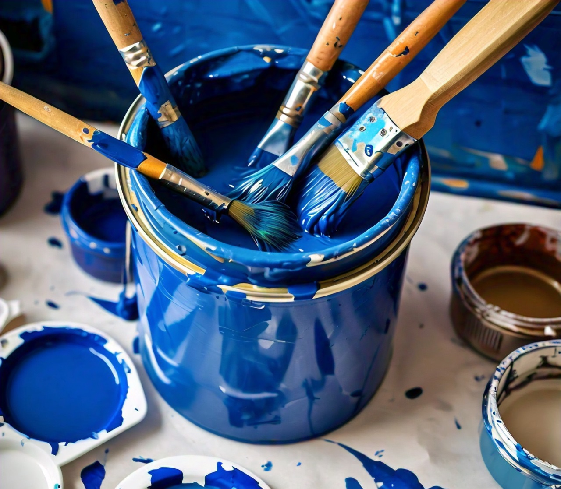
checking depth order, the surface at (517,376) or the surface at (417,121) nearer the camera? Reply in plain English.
Of the surface at (517,376) and the surface at (417,121), the camera is closer to the surface at (417,121).

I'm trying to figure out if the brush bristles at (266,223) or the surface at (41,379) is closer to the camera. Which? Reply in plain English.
Of the brush bristles at (266,223) and the surface at (41,379), the one in front from the camera's view is the brush bristles at (266,223).

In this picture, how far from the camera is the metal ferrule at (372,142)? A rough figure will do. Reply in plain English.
The range from the camera to the metal ferrule at (372,142) is 37 centimeters.

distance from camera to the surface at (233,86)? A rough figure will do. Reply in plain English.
The surface at (233,86) is at a depth of 42 centimeters.

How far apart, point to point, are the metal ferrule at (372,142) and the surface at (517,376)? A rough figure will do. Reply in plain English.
Measured in 3D, the distance from the metal ferrule at (372,142) to the surface at (517,376) is 12 centimeters.

